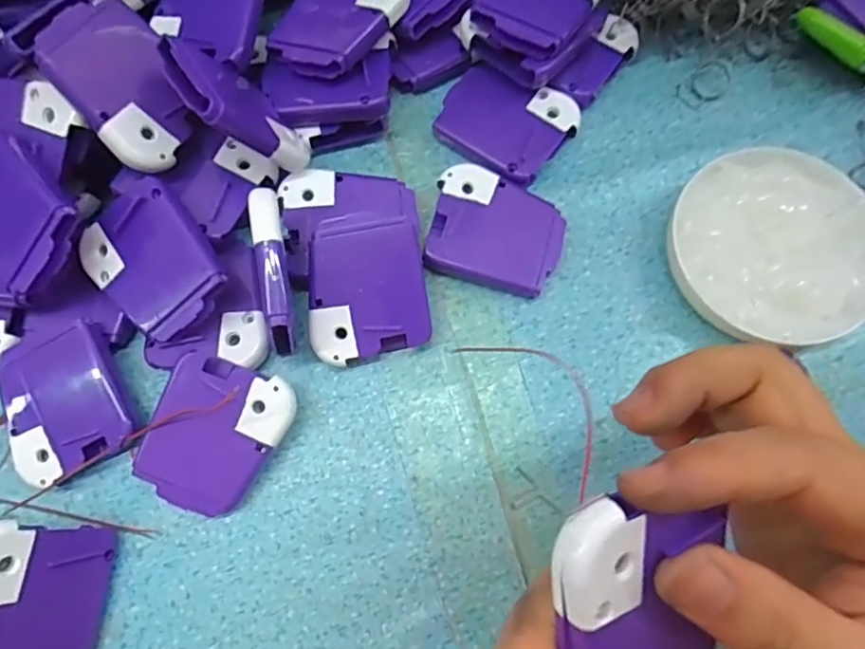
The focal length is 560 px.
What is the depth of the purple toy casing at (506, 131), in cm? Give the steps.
Edge pixels: (447, 92), (559, 148)
Physical span ≈ 6.2 cm
Span in pixels = sqrt((559 - 447)^2 + (148 - 92)^2) = 125 px
Depth = focal length * physical span / span in pixels = 560 * 6.2 / 125 = 27.8 cm
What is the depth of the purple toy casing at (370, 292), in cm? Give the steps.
Edge pixels: (346, 220), (346, 366)
Physical span ≈ 6.4 cm
Span in pixels = 366 - 220 = 146 px
Depth = focal length * physical span / span in pixels = 560 * 6.4 / 146 = 24.5 cm
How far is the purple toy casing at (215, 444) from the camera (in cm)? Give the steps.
Edge pixels: (244, 368), (183, 508)
Physical span ≈ 6.5 cm
Span in pixels = sqrt((244 - 183)^2 + (508 - 368)^2) = 153 px
Depth = focal length * physical span / span in pixels = 560 * 6.5 / 153 = 23.8 cm
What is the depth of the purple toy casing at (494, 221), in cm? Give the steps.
Edge pixels: (433, 213), (562, 249)
Physical span ≈ 6.2 cm
Span in pixels = sqrt((562 - 433)^2 + (249 - 213)^2) = 134 px
Depth = focal length * physical span / span in pixels = 560 * 6.2 / 134 = 25.9 cm
